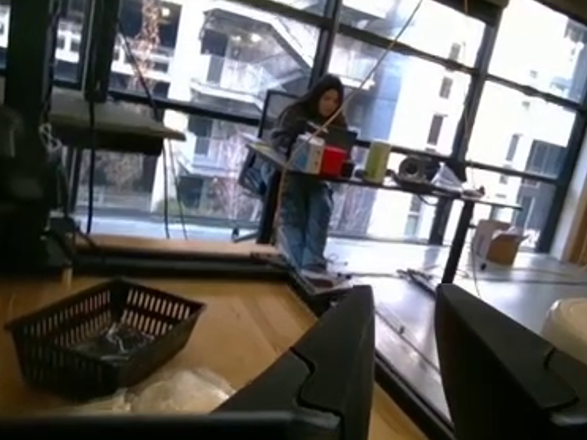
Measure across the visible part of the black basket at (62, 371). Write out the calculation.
Actual span ~ 16.7 cm
Opposite edges: (23, 372), (196, 302)
Span in pixels = sqrt((196 - 23)**2 + (372 - 302)**2) = 187 px
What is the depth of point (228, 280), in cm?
76.8
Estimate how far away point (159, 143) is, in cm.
115.7
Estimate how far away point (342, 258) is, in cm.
373.0
